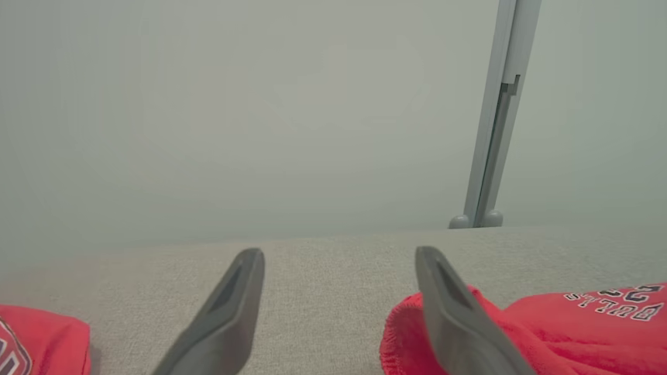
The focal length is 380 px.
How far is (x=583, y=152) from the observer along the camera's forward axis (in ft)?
2.420

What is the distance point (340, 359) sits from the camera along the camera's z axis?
25.3 cm

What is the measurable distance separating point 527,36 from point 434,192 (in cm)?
30.6

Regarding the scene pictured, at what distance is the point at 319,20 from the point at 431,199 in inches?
14.60

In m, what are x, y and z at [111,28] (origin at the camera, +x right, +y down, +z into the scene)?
(-0.316, -0.227, 0.574)

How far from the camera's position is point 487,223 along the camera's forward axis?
2.562ft

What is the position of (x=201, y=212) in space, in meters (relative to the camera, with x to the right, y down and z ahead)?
(-0.235, 0.046, 0.692)

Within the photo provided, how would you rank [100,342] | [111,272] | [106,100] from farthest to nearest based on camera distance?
[106,100] > [111,272] > [100,342]

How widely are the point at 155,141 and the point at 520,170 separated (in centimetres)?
67.2

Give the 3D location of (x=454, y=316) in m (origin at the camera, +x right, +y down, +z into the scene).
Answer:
(0.026, 0.027, 0.077)

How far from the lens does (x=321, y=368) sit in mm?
247

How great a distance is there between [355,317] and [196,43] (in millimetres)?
490

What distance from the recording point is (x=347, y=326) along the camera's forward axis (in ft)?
0.932

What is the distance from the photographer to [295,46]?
613mm

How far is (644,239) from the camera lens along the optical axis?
42.7 centimetres

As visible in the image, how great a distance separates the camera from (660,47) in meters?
0.671

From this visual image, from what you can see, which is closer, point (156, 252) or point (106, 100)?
point (156, 252)

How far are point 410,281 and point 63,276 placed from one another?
1.122ft

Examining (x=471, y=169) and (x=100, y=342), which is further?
(x=471, y=169)

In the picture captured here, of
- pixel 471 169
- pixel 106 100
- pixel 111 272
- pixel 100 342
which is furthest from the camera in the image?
pixel 471 169

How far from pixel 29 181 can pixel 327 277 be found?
58.0 cm

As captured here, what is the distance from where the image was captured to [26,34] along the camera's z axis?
1.846 ft

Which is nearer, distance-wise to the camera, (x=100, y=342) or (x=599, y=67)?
(x=100, y=342)
